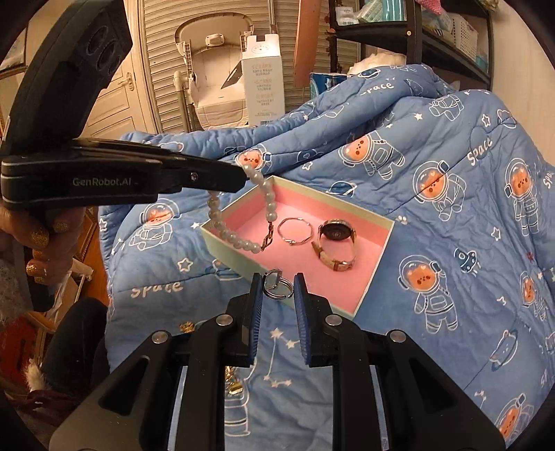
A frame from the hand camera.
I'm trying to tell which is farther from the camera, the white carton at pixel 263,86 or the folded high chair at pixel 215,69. folded high chair
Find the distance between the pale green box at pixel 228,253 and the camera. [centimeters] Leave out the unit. 23.3
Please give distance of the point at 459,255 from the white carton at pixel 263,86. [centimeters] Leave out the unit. 61.8
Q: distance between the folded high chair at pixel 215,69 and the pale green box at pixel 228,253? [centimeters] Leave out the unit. 134.7
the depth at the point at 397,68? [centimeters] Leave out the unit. 34.3
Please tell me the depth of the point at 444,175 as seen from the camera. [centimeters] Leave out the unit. 26.4
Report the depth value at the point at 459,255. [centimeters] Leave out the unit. 24.1
